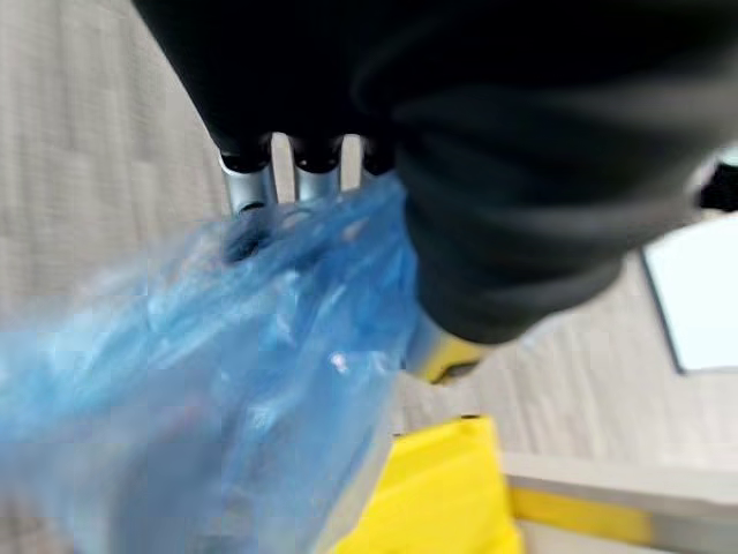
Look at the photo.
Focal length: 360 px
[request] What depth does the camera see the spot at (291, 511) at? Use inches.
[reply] I'd say 4.6 in.
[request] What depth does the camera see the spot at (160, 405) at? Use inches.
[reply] I'd say 4.0 in.
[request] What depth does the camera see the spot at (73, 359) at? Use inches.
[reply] I'd say 3.3 in.
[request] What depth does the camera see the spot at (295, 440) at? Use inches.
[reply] I'd say 4.4 in.
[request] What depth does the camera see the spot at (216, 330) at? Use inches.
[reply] I'd say 4.2 in.
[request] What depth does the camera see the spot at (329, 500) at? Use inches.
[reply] I'd say 4.6 in.
